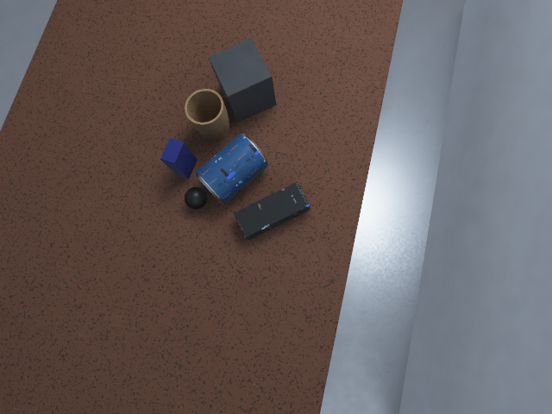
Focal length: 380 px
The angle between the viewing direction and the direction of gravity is 15°.
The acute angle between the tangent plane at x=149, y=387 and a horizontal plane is 0°.
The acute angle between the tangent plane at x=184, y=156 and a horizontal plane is 90°.
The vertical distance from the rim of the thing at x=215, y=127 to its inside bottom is 0.08 m.
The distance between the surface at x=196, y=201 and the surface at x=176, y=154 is 0.09 m.
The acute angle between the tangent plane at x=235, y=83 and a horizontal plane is 0°.
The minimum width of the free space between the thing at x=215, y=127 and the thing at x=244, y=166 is 0.03 m.
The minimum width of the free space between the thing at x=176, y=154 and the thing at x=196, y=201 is 0.03 m.
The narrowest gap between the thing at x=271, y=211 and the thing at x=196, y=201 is 0.06 m.
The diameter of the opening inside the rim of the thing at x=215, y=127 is 0.06 m.
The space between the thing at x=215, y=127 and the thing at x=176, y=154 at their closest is 0.04 m.
